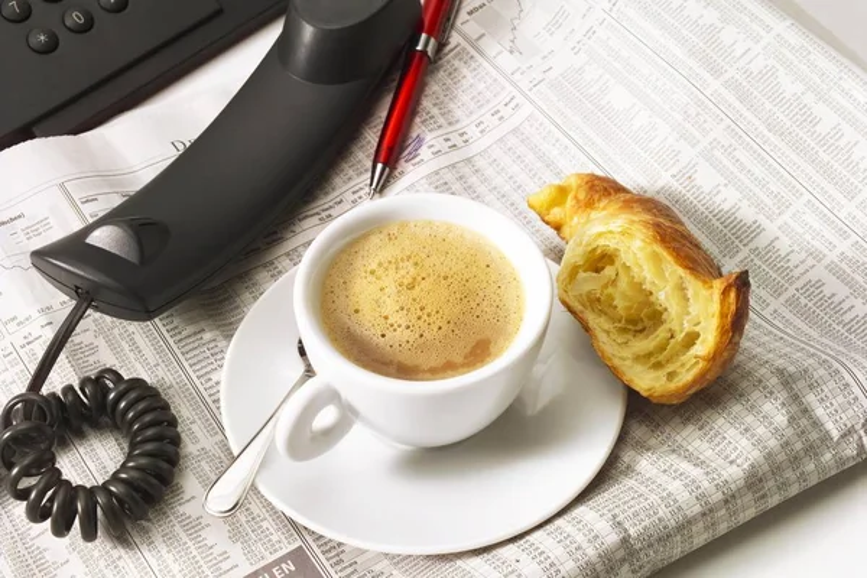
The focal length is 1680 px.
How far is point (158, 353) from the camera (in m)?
0.65
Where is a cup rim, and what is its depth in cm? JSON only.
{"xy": [396, 383], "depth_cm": 55.3}
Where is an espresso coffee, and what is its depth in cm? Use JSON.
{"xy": [421, 301], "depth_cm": 57.8}
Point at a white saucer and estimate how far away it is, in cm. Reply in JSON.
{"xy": [431, 477], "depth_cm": 59.0}
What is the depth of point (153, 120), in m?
0.72
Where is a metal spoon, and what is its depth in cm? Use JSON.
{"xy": [249, 457], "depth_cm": 58.7}
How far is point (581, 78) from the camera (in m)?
0.73
